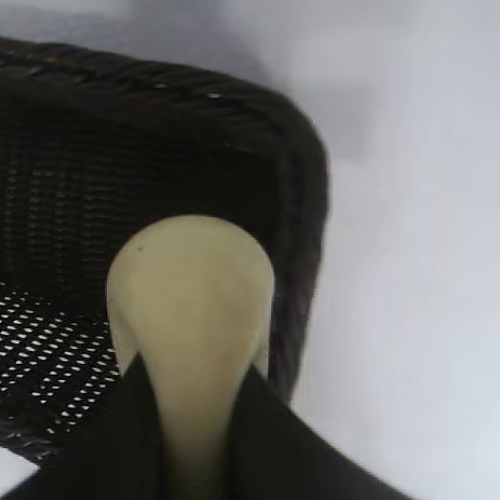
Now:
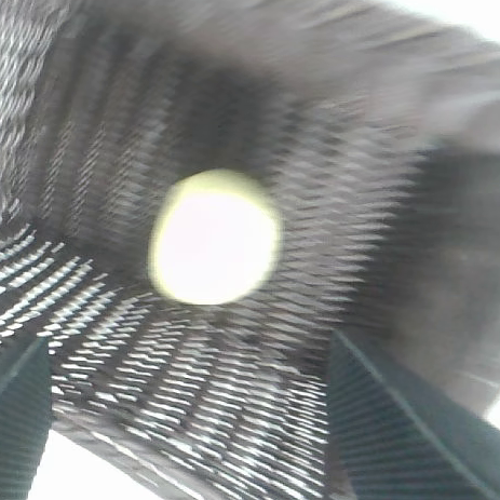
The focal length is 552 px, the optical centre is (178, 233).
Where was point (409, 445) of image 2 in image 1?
on the gripper
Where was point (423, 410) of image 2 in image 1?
on the gripper
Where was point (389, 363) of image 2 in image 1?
on the gripper
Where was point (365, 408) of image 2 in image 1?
on the gripper
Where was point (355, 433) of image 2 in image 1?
on the gripper
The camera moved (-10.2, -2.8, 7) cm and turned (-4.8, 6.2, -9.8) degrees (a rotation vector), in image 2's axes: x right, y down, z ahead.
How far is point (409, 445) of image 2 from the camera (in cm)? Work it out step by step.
In image 1: it moves with the camera, so can't triangulate
Estimated depth ≈ 8.0 cm
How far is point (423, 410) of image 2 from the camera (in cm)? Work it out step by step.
In image 1: it moves with the camera, so can't triangulate
Estimated depth ≈ 8.3 cm
